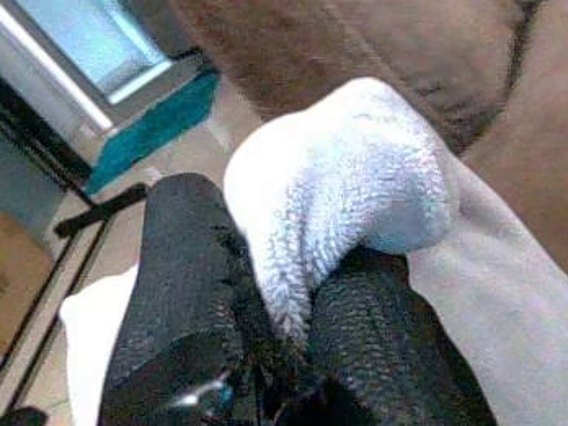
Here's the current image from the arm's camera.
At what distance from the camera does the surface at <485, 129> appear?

about 16.9 inches

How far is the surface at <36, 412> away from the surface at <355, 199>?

about 53.2 inches

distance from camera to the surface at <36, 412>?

about 50.1 inches

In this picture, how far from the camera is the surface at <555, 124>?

about 15.0 inches

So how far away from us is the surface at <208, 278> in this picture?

about 2.6 inches

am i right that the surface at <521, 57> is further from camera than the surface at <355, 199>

yes

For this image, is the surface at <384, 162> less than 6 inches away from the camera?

yes

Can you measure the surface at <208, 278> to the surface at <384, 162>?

about 0.9 inches

